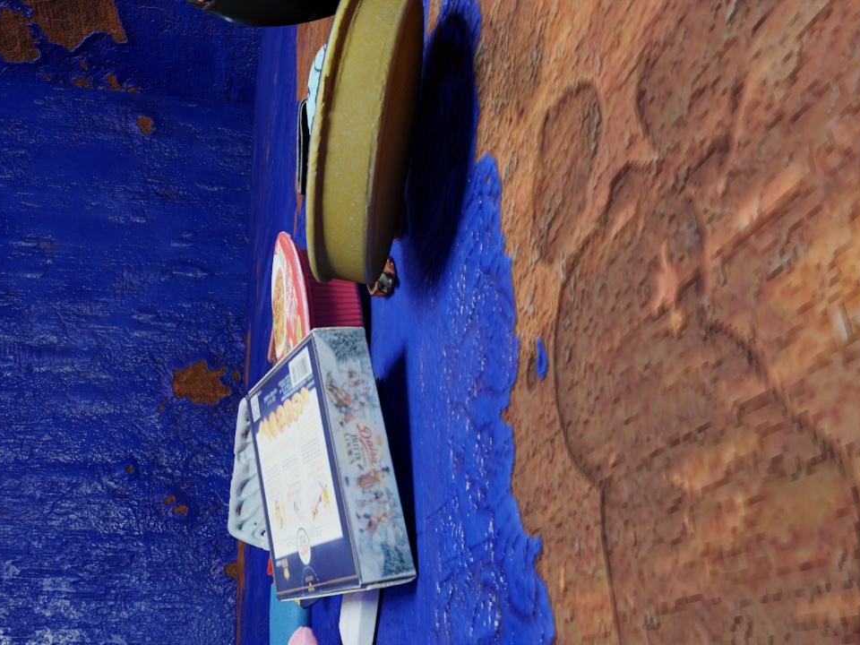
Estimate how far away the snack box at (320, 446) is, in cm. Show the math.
Opposite edges: (313, 329), (362, 590)
True span ≈ 20.7 cm
Apparent span = √((362 - 313)² + (590 - 329)²) = 266 px
Focal length ≈ 820 px
Depth = focal length × true span / apparent span = 820 × 20.7 / 266 = 63.8 cm
